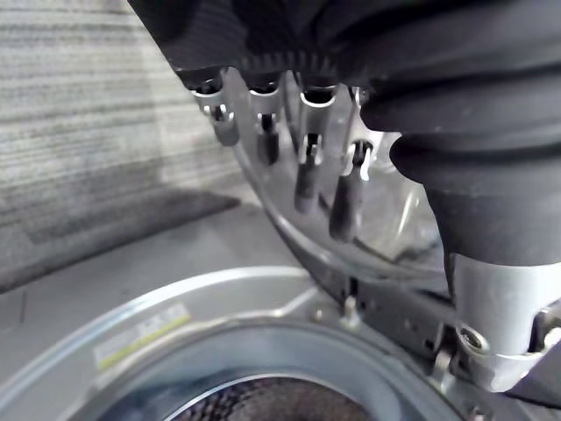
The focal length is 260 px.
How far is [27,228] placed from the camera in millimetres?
383

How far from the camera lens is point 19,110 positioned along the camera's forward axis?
0.345 metres

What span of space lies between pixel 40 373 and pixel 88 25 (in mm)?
434

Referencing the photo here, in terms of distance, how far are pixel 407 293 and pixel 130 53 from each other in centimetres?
50.2

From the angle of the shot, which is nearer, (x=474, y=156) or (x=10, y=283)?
(x=474, y=156)

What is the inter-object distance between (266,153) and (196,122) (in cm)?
37.3

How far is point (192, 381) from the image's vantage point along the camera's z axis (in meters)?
0.260

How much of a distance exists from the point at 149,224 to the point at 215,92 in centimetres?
41.9

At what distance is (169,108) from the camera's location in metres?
0.462

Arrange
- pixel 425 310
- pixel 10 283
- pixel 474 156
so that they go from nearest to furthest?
pixel 474 156
pixel 425 310
pixel 10 283

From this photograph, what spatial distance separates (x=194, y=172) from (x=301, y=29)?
49.4cm

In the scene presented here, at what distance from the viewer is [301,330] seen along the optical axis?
273 millimetres

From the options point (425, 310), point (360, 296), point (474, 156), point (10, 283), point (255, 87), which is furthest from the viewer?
point (10, 283)

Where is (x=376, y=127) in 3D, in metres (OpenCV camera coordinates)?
(0.023, -0.024, 0.070)

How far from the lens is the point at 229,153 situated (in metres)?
0.560

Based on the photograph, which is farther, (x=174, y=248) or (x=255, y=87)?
(x=174, y=248)

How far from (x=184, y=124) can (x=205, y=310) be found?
34.6 centimetres

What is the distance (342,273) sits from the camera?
278 mm

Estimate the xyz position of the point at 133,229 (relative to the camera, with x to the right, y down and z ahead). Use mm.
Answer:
(-280, 22, 479)

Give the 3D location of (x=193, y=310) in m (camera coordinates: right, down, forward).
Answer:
(-0.110, 0.108, 0.305)

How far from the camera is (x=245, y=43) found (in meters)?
0.077

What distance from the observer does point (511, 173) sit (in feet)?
0.163

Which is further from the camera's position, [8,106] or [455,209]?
[8,106]
